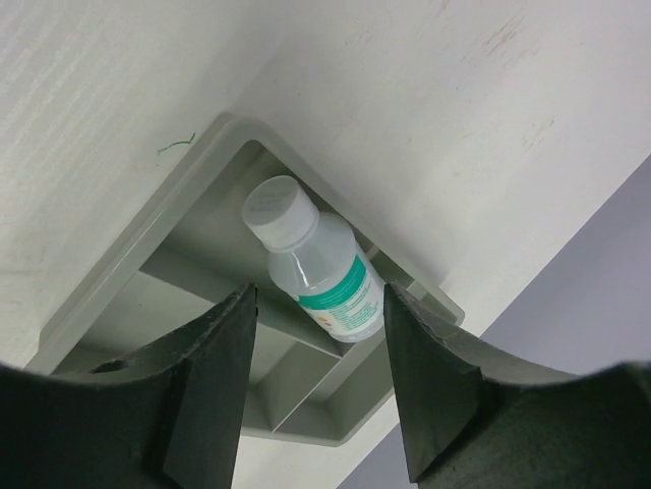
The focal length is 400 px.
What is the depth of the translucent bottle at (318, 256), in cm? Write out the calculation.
Real size ≈ 4.4 cm
Opposite edges: (286, 292), (348, 225)
Size in pixels = sqrt((348 - 286)^2 + (292 - 225)^2) = 91 px
Depth = focal length * real size / size in pixels = 400 * 4.4 / 91 = 19.3 cm
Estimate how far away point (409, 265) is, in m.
0.229
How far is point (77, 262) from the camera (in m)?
0.168
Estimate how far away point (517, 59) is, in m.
0.232
